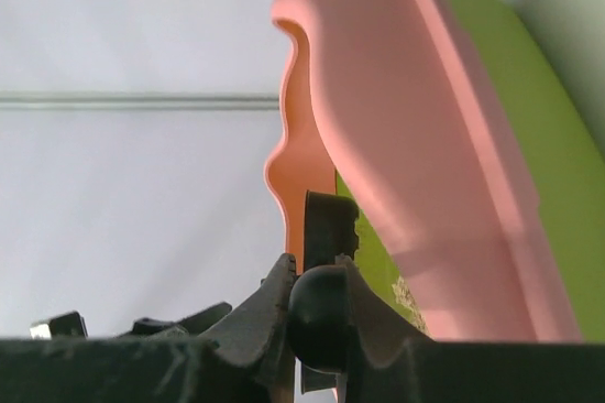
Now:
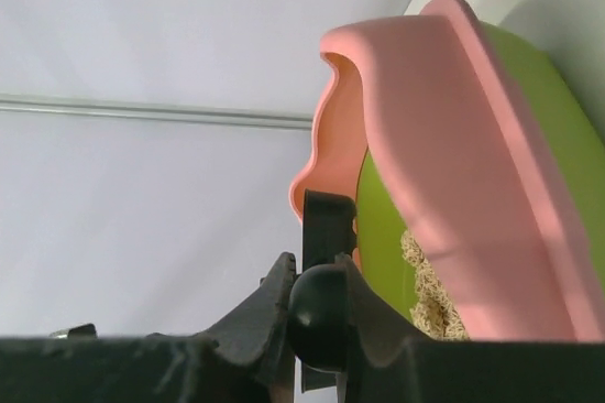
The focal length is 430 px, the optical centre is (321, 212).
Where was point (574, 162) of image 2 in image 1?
[534, 120]
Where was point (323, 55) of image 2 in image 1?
[276, 22]
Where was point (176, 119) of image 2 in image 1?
[162, 107]
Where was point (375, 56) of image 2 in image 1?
[321, 20]
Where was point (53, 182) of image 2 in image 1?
[43, 177]
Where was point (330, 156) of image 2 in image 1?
[303, 134]
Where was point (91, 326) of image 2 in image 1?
[76, 314]
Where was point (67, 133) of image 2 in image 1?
[54, 128]
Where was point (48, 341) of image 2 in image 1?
on the gripper
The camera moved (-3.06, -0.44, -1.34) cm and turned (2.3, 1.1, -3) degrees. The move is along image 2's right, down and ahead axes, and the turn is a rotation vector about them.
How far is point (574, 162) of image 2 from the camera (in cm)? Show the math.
Match in image 1: (534, 120)
Lens distortion: small
Corrected for the turn = (534, 120) rotated by (-2.3, -1.1, 3) degrees = (526, 150)
Disparity in x = 526 - 574 = -48 px
Pixels from centre = 526 - 321 = 205 px
Depth = (focal length * move right - pixels from centre * move ahead) / disparity = (430 * (-3.06) - 205 * (-1.34)) / (-48) = (-1315.8 - (-274.7)) / (-48) = -1041.1 / (-48) = 21.7 cm
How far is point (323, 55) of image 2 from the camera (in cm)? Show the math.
Match in image 1: (276, 22)
Lens distortion: small
Corrected for the turn = (276, 22) rotated by (-2.3, -1.1, 3) degrees = (278, 40)
Disparity in x = 278 - 323 = -45 px
Pixels from centre = 278 - 321 = -43 px
Depth = (focal length * move right - pixels from centre * move ahead) / disparity = (430 * (-3.06) - (-43) * (-1.34)) / (-45) = (-1315.8 - 57.62) / (-45) = -1373.42 / (-45) = 30.5 cm
